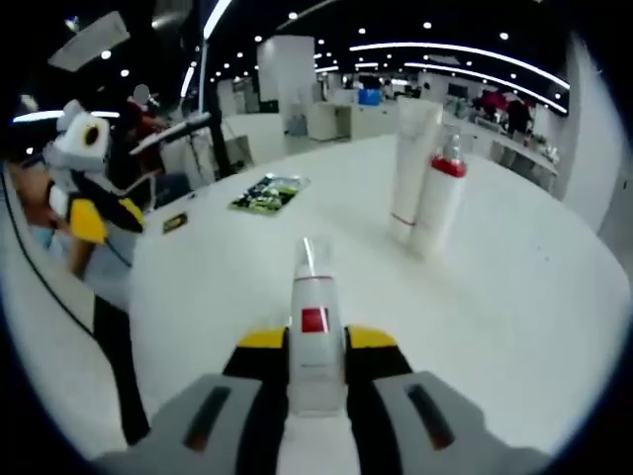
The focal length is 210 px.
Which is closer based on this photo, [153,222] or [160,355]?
[160,355]

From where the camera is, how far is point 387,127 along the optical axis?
2.283m

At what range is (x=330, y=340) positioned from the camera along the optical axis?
0.093 meters

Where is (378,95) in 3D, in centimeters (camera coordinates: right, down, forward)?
(87.1, -201.2, 240.4)

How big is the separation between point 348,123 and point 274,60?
2172mm

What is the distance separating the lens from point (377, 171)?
18.73 inches

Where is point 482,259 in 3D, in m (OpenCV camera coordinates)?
(0.239, 0.036, 0.230)

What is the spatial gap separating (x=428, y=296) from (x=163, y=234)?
0.456m

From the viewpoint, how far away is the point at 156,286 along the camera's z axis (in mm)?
228

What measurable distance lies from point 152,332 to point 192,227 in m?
0.217

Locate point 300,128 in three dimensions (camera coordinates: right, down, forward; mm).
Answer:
(-366, -2201, 3861)

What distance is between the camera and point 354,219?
1.063ft

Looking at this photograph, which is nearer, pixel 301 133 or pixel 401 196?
pixel 401 196

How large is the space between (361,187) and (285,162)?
10.37 inches

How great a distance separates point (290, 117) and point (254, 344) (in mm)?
4675

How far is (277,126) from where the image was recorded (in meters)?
1.835

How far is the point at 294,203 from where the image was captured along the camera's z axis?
0.374 metres

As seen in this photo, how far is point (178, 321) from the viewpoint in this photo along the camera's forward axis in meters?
0.188

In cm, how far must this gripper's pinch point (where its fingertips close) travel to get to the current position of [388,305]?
9.8

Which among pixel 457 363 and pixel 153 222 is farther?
pixel 153 222

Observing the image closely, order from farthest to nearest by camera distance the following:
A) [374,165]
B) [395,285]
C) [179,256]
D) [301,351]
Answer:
[374,165] > [179,256] > [395,285] > [301,351]

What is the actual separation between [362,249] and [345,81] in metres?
5.754

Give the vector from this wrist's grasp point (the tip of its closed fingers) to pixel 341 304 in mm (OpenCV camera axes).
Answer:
(13, 17, 79)

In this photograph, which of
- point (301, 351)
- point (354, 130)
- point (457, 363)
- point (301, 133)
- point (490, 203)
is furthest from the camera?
point (301, 133)

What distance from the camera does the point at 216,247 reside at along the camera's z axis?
288 mm

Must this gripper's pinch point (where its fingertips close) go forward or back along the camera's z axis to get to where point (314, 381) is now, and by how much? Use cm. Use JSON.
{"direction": "back", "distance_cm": 5.1}

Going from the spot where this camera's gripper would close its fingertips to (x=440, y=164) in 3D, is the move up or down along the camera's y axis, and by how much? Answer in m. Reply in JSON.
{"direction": "up", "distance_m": 0.127}
